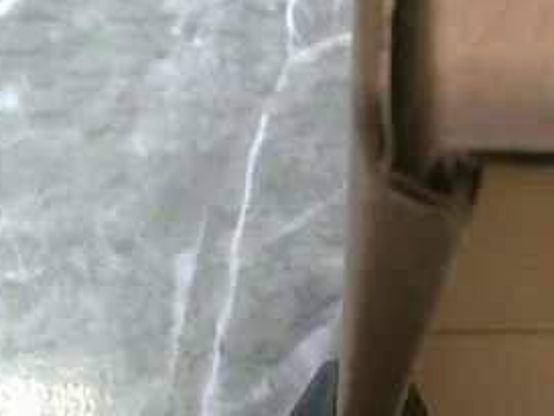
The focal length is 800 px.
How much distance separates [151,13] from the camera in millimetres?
252

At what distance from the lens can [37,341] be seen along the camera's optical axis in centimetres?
21.4

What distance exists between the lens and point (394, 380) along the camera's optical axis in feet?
0.256

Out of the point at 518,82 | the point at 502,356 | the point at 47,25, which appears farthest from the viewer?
the point at 47,25

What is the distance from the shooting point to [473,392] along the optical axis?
20.5cm

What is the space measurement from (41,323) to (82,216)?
31 millimetres

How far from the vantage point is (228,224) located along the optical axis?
23.5 centimetres

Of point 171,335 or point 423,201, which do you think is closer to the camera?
point 423,201

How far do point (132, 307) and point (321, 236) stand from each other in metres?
0.058

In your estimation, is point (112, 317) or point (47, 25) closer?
point (112, 317)

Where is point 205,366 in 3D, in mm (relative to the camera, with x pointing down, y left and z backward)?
(44, 19, -220)

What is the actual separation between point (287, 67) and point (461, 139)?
210 mm

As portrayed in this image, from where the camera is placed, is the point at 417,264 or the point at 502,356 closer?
the point at 417,264

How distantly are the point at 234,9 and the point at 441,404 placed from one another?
0.450ft

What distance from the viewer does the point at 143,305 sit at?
8.76 inches

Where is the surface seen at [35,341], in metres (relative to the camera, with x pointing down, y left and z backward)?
(0.035, 0.062, -0.214)

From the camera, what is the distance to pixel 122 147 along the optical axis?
23.6cm

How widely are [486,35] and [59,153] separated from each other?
19.5cm

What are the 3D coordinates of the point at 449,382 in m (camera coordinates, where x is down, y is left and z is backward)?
(0.047, -0.046, -0.206)

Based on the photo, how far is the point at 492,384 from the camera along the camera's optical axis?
205 millimetres

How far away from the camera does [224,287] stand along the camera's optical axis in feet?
0.750

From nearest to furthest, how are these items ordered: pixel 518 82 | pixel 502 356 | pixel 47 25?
1. pixel 518 82
2. pixel 502 356
3. pixel 47 25
